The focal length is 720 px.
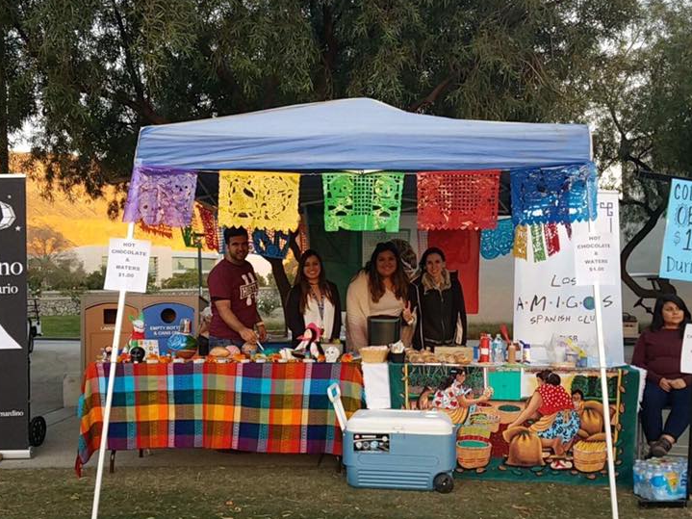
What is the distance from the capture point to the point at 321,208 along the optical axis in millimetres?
7936

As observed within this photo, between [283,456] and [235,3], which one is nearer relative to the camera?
[283,456]

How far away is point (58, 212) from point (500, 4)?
130ft

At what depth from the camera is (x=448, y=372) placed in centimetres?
502

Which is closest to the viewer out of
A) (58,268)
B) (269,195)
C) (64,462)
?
(269,195)

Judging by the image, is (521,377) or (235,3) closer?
(521,377)

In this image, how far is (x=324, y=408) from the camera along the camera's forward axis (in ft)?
16.8

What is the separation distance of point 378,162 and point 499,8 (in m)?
4.36

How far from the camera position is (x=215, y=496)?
4735 millimetres

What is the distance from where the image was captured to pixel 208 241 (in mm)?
7302

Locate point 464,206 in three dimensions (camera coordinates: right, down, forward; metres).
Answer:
(0.76, -0.34, 4.59)

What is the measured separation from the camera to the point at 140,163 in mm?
4292

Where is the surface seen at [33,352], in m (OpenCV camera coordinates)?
(-6.00, 1.79, 13.73)

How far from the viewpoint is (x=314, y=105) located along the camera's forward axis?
17.5 feet

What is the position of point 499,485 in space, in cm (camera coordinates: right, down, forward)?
(106, 156, 496)

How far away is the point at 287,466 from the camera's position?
5465 millimetres

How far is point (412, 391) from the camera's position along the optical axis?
5050 mm

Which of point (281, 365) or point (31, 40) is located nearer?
point (281, 365)

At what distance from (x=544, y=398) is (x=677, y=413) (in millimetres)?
912

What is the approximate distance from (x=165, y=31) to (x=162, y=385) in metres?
3.34

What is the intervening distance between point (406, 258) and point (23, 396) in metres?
3.57

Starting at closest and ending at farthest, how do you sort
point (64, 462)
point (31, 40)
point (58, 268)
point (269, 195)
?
point (269, 195)
point (64, 462)
point (31, 40)
point (58, 268)

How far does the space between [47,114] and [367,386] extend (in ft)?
17.2
